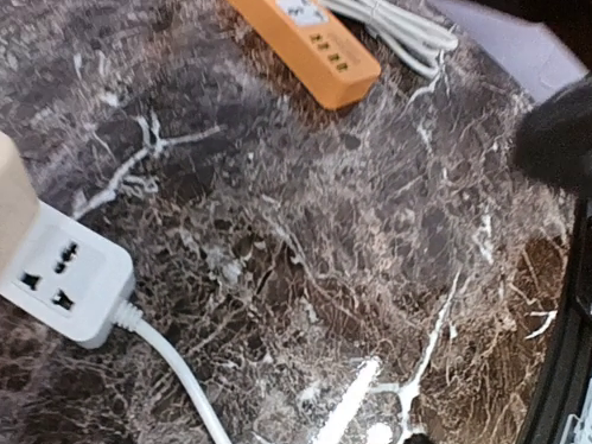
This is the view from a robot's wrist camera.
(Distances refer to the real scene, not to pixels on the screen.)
The spot at pixel (243, 255) and the spot at pixel (336, 198) are 8 cm apart.
Straight-line distance, the spot at pixel (271, 430) to the spot at pixel (285, 441): 1 cm.
With the spot at pixel (243, 255) set to zero depth, the spot at pixel (336, 198) sits at 4 cm.
The estimated depth of the spot at pixel (285, 441) from the camera is 20 cm.
Depth-wise, of the spot at pixel (520, 150) and the spot at pixel (271, 430), the nearer is the spot at pixel (520, 150).
The spot at pixel (520, 150) and the spot at pixel (96, 279) sit about 17 cm from each other.
From the lens, the spot at pixel (96, 279) is about 17 cm away.
The spot at pixel (107, 284) appears at a camera distance of 17 cm.
